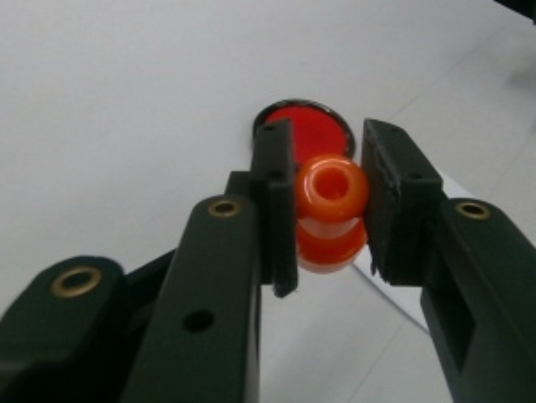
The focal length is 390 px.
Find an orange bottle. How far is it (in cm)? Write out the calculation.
Position in the image: (330, 179)
Edge pixels: (332, 156), (332, 271)
Size in the image = 271 - 156 = 115 px
Physical size ≈ 3.3 cm
Depth = focal length × physical size / size in the image = 390 × 3.3 / 115 = 11.2 cm
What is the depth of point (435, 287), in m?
0.08
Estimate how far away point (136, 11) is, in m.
0.32
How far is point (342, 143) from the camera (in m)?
0.25
